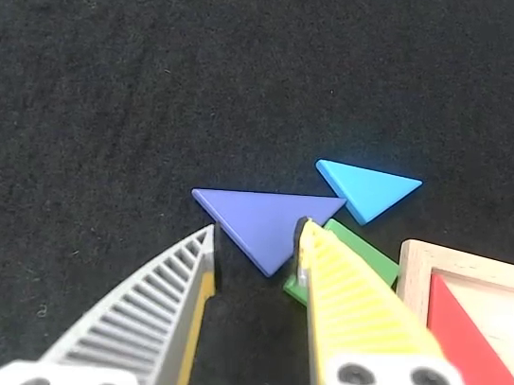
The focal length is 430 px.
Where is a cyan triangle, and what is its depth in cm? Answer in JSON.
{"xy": [370, 191], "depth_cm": 18.9}
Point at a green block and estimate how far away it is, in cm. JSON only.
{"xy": [382, 264], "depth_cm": 17.7}
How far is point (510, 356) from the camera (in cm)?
17.5
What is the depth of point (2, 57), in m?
0.202
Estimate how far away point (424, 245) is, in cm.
18.3
